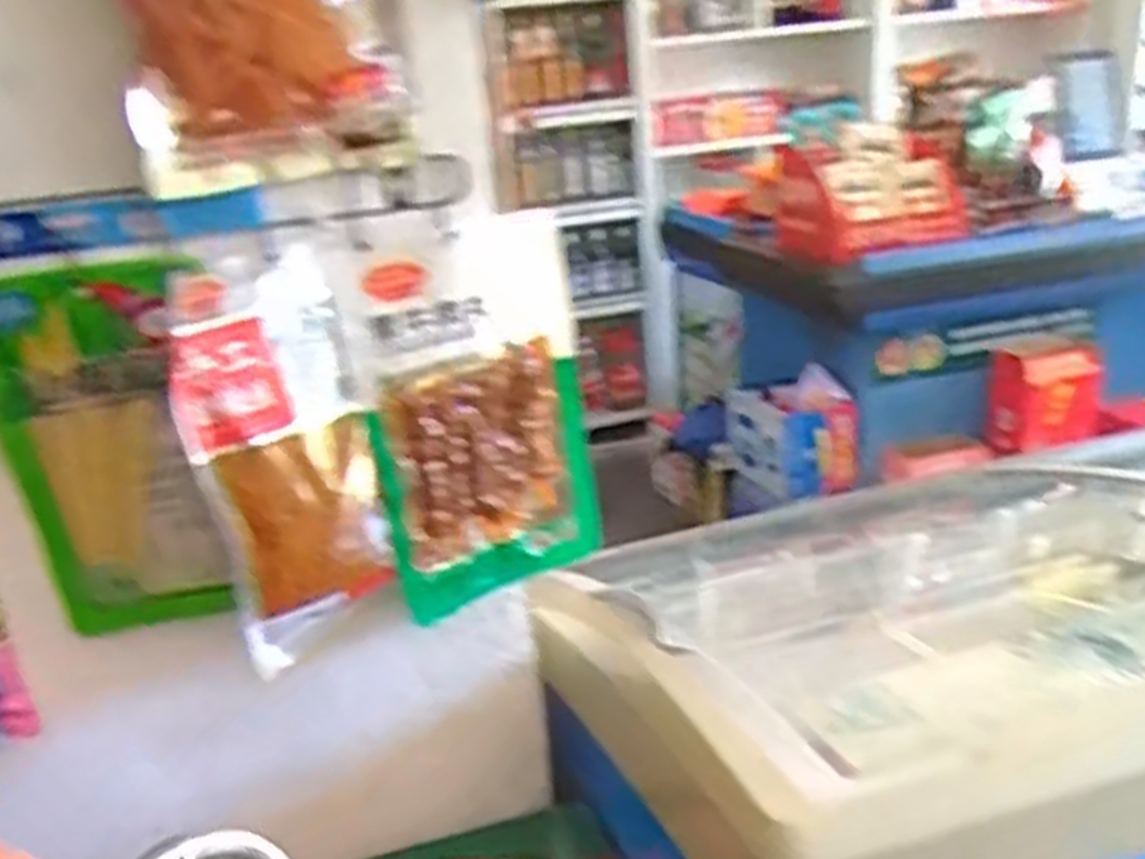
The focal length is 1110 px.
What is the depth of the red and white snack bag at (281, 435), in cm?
74.0
